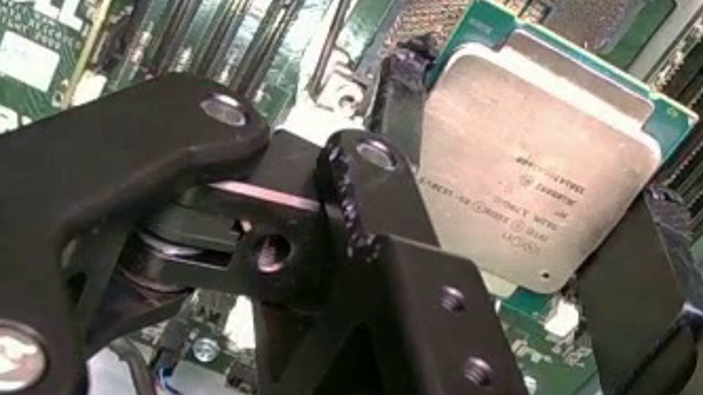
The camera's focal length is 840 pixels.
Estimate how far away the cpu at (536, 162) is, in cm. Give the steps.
True size ≈ 4.1 cm
Endpoints: (425, 99), (623, 212)
Size in the image = √((623 − 425)² + (212 − 99)²) = 228 px
Depth = focal length × true size ÷ size in the image = 840 × 4.1 ÷ 228 = 15.1 cm
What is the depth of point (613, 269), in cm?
15.0
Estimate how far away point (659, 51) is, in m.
0.206
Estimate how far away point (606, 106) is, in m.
0.146
